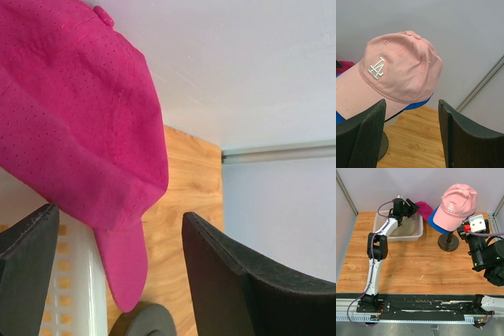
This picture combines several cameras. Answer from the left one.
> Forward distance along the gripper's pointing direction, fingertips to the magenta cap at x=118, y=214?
0.6 inches from the fingertips.
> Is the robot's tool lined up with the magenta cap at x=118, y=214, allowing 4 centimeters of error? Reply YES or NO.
YES
